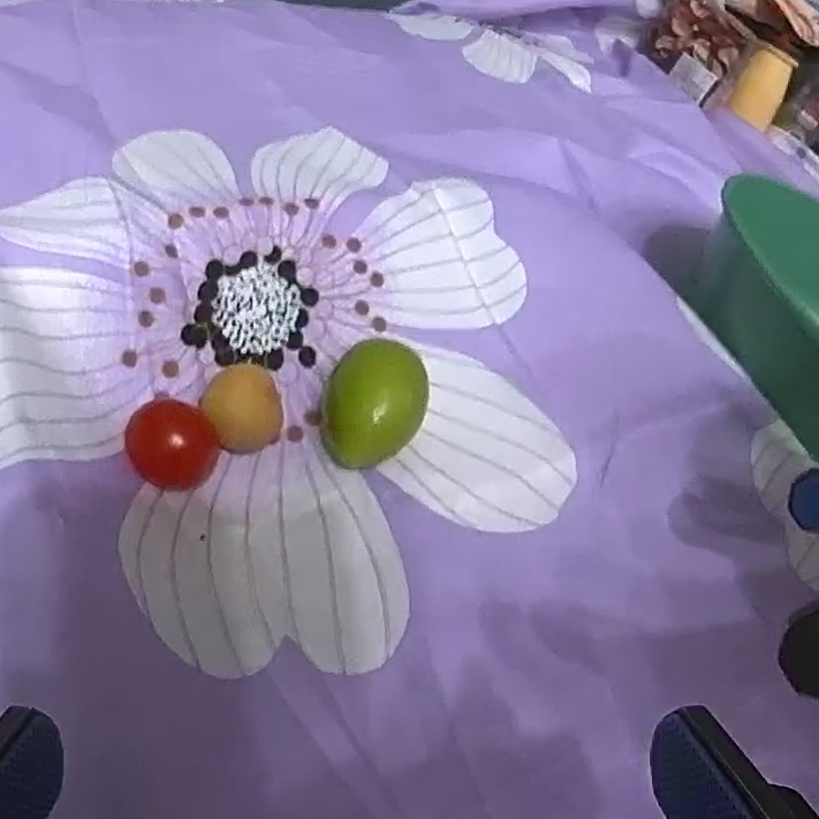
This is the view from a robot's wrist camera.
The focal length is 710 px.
To move the view from the green fruit seen at [377, 404] over to the small orange fruit seen at [243, 404], should the frame pan right or left?
left

Suppose a robot labels objects in order along a horizontal pass, and the green fruit seen at [377, 404] gets an earlier label than the red tomato seen at [172, 442]. Did it start at the right or left?
right

If a spotlight crossed the photo starting at the right edge, would it light the small orange fruit seen at [243, 404] after or before lighting the centre?
after

